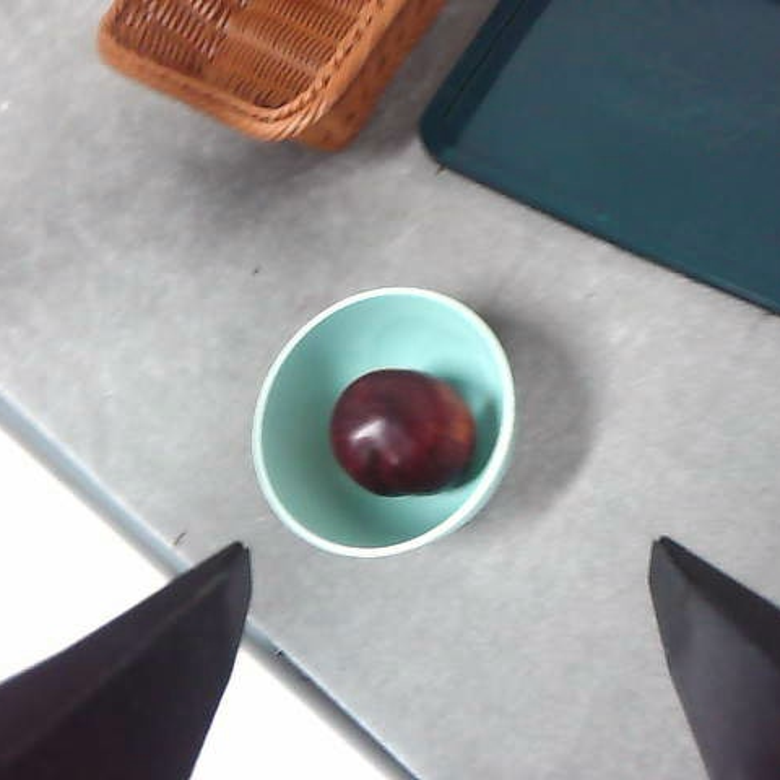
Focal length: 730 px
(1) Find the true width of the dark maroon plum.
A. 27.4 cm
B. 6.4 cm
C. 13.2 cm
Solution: B.
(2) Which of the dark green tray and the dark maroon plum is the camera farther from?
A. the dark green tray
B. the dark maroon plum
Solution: A.
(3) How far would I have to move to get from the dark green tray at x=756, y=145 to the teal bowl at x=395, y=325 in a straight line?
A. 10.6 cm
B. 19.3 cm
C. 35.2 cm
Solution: B.
